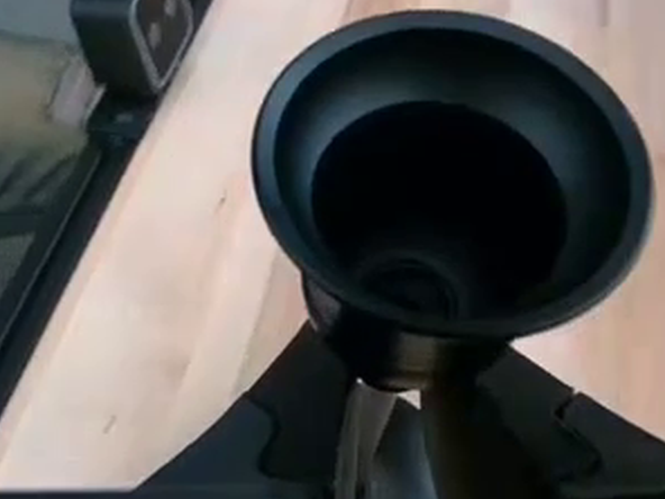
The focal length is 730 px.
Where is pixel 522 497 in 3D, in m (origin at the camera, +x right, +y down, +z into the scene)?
(0.017, 0.022, 0.067)

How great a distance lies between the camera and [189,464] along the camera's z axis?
0.063 m

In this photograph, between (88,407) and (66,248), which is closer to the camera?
(88,407)

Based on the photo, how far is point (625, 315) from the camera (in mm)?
262

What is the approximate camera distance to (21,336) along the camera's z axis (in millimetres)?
255

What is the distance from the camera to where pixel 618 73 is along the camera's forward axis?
1.069 feet

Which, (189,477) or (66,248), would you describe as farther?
(66,248)

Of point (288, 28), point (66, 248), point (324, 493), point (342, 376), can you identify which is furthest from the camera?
point (288, 28)

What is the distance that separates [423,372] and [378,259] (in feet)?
0.070

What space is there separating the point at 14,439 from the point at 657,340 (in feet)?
0.715

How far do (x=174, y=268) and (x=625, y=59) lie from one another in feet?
0.725

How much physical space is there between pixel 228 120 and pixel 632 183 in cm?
25.2

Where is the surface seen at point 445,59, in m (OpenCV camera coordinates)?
(0.013, -0.022, 0.083)

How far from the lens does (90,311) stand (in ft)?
0.855

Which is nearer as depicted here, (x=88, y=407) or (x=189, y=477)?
(x=189, y=477)

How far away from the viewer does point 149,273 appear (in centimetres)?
26.9

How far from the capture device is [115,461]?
234 mm

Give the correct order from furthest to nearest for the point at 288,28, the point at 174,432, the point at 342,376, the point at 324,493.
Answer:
the point at 288,28 > the point at 174,432 > the point at 342,376 > the point at 324,493

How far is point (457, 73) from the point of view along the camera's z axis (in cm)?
8.4

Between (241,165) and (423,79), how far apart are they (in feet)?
0.709

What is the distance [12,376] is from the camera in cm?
24.7

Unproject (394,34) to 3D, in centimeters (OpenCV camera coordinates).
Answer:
(0.7, -2.4, 8.0)

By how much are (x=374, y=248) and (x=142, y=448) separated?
16.4 cm
